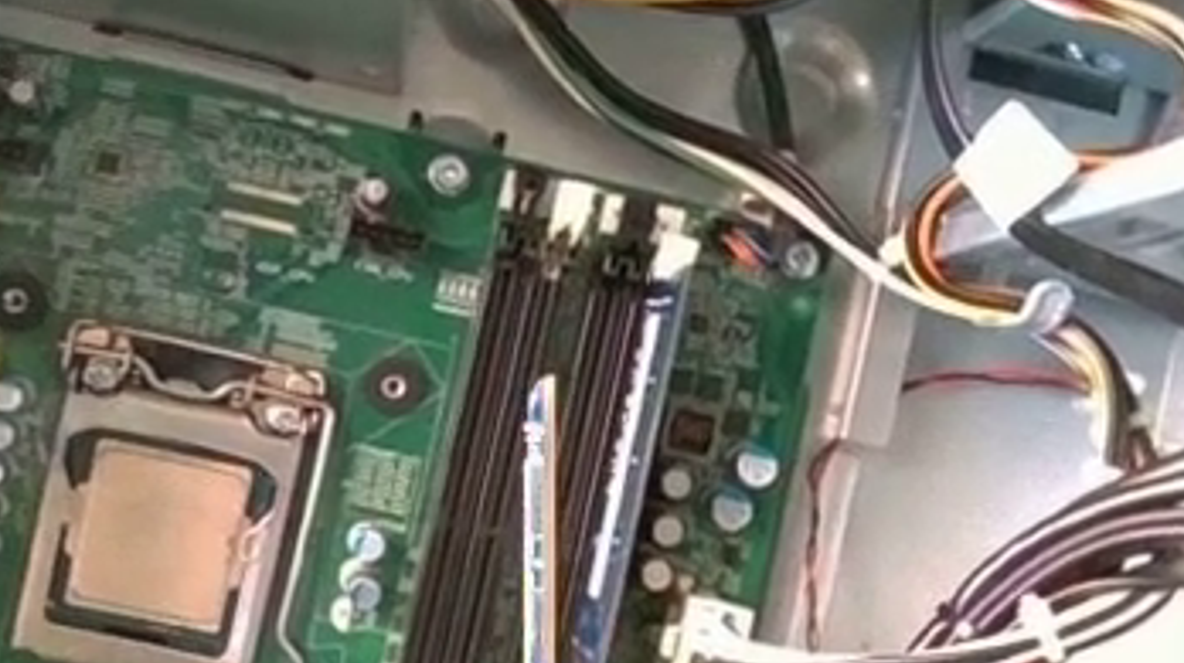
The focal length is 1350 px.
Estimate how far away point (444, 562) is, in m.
0.26
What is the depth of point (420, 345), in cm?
26.8
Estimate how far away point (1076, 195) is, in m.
0.20
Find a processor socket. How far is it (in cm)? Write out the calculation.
Position in the image: (188, 450)
Edges: (44, 502), (301, 550)
Apparent size = sqrt((301 - 44)**2 + (550 - 502)**2) = 261 px
Actual size ~ 5.0 cm
Depth = focal length * actual size / apparent size = 1350 * 5.0 / 261 = 25.9 cm
